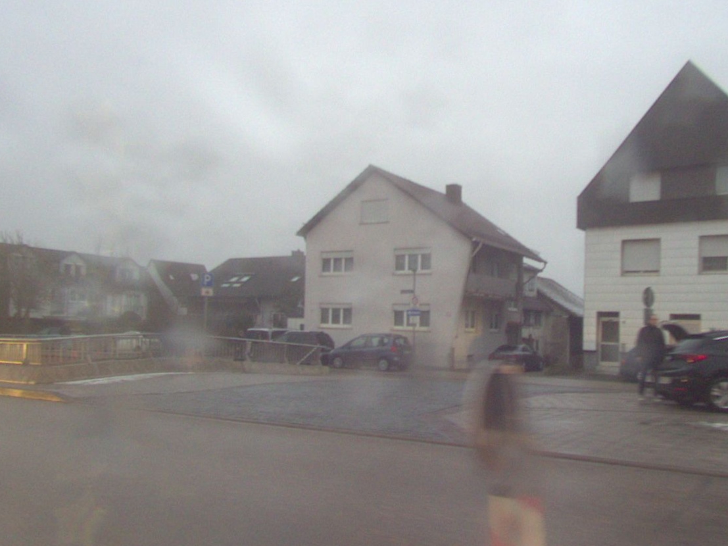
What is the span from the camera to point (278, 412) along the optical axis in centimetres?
1064

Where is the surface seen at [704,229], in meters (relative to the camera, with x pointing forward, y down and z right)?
(25.61, -1.68, 13.68)

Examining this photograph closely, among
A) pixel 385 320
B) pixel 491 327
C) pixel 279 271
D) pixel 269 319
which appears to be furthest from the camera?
pixel 279 271

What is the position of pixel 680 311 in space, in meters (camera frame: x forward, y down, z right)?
(25.91, 1.50, 12.93)

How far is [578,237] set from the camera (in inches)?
1137

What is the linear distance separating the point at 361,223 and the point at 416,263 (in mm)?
3925

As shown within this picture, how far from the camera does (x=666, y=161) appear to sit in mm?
26667

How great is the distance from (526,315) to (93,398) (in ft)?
111

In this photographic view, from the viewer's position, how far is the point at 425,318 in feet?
107

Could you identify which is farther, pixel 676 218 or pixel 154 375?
pixel 676 218

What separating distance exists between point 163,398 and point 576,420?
7.68 metres

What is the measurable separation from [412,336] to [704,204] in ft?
47.3

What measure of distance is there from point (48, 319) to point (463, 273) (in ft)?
136

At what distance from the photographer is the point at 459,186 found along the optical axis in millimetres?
39711

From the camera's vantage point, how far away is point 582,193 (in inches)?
1126

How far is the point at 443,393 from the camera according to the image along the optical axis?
1289 centimetres

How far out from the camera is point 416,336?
107ft

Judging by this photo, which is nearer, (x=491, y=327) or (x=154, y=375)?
(x=154, y=375)

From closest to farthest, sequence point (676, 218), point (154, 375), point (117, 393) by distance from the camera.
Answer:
point (117, 393) → point (154, 375) → point (676, 218)

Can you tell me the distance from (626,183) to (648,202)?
138 centimetres

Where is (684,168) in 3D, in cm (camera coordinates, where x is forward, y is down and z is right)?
(2629, -415, 1316)

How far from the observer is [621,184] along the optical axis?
91.6ft

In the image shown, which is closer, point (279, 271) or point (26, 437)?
point (26, 437)
